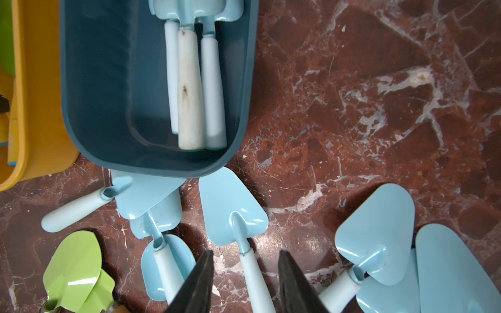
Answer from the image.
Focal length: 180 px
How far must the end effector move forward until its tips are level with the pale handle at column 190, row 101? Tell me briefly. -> Looks like 0.105 m.
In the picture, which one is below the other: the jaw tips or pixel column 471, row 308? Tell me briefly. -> Pixel column 471, row 308 appears below the jaw tips in the picture.
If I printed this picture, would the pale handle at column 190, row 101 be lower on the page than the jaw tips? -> No.
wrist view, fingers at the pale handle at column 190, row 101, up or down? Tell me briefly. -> Up, in the image.
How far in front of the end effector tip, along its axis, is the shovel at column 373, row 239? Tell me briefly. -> About 0.061 m.
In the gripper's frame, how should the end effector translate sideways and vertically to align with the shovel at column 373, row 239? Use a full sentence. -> The gripper should go 0.126 m to the right and 0.059 m down.
